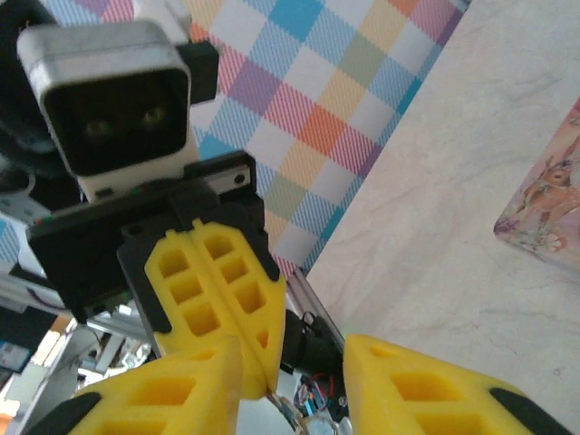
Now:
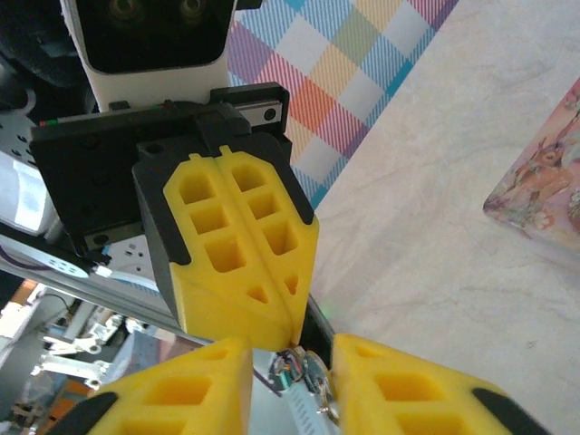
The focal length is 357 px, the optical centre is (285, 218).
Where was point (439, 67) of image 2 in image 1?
[447, 84]
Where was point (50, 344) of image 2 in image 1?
[83, 377]
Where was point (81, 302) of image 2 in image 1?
[110, 335]
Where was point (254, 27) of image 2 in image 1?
[262, 61]
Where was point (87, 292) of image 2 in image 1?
[113, 327]
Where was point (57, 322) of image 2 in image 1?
[89, 354]
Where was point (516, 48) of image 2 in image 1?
[522, 61]
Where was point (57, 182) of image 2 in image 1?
moved
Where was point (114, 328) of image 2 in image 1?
[144, 357]
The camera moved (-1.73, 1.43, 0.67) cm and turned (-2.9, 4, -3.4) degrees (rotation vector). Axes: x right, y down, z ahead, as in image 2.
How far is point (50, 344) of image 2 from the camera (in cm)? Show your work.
In image 1: (83, 377)
Lens distortion: small
Corrected for the turn = (83, 377) rotated by (2.9, -4, 3.4) degrees = (44, 349)
Parallax in x = 44 − 50 = -6 px, too small to triangulate
Depth ≈ 92.9 cm
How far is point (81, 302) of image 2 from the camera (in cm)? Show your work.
In image 1: (110, 335)
Lens distortion: small
Corrected for the turn = (110, 335) rotated by (2.9, -4, 3.4) degrees = (74, 308)
Parallax in x = 74 − 81 = -7 px, too small to triangulate
Depth ≈ 99.3 cm
